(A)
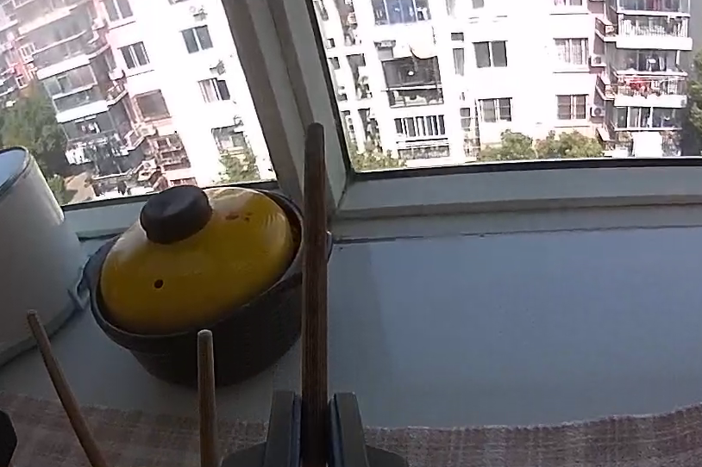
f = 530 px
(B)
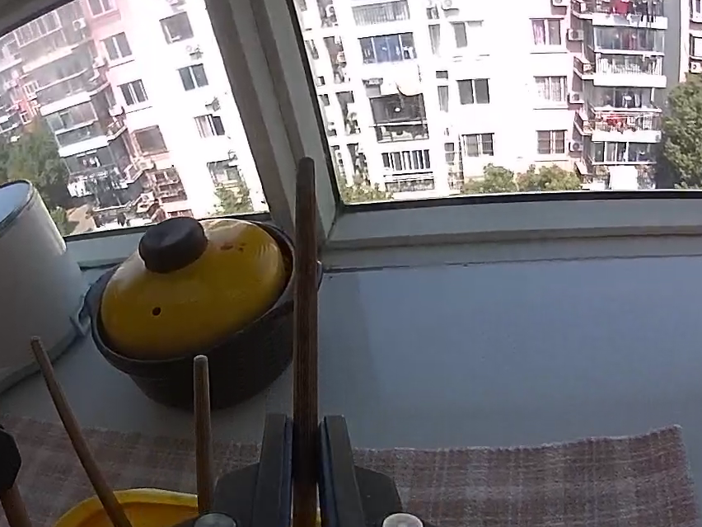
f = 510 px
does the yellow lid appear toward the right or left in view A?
left
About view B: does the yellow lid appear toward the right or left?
left
